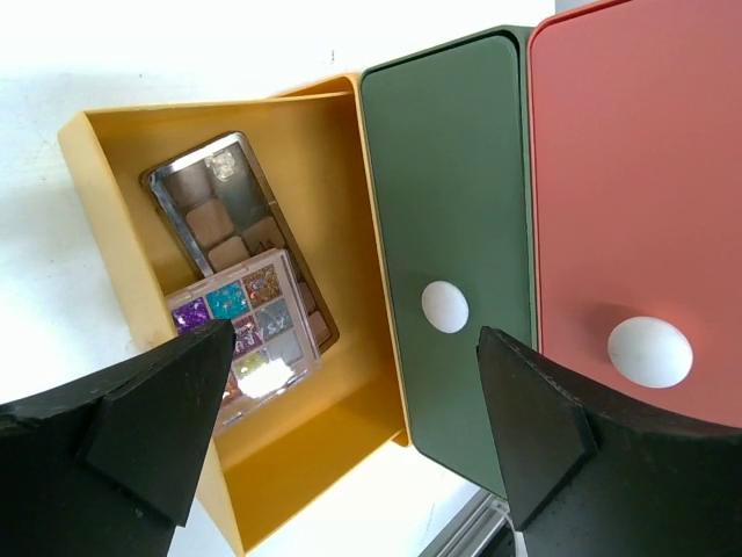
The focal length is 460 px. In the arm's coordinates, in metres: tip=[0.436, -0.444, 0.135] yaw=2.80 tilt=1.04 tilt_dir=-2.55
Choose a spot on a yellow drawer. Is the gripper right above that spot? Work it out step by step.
Yellow drawer: at (295, 447)
Where the gripper would land: (219, 301)
Error right in the image ≈ 0.041 m
Error up in the image ≈ -0.086 m
Image right, in the arm's axes = (cos(yaw), sin(yaw)) = (cos(2.80), sin(2.80)) = (-0.942, 0.335)
Image up, in the arm's axes = (-sin(yaw), cos(yaw)) = (-0.335, -0.942)
Move = error right × image right + error up × image up = 0.041 × (-0.942, 0.335) + (-0.086) × (-0.335, -0.942) = (-0.010, 0.095) m
New position = tip + move = (0.436, -0.444) + (-0.010, 0.095) = (0.426, -0.349) m
Distance to move = √((-0.010)² + 0.095²) = 0.096 m
Lined up (within 0.02 m)? 0.096 ≥ 0.02, so no
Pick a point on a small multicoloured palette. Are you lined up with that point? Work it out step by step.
Small multicoloured palette: at (256, 295)
Where the gripper would land: (219, 301)
Error right in the image ≈ 0.019 m
Error up in the image ≈ 0.000 m
Image right, in the arm's axes = (cos(yaw), sin(yaw)) = (cos(2.80), sin(2.80)) = (-0.942, 0.335)
Image up, in the arm's axes = (-sin(yaw), cos(yaw)) = (-0.335, -0.942)
Move = error right × image right + error up × image up = 0.019 × (-0.942, 0.335) + 0.000 × (-0.335, -0.942) = (-0.018, 0.006) m
New position = tip + move = (0.436, -0.444) + (-0.018, 0.006) = (0.418, -0.438) m
Distance to move = √((-0.018)² + 0.006²) = 0.019 m
Lined up (within 0.02 m)? 0.019 < 0.02, so yes
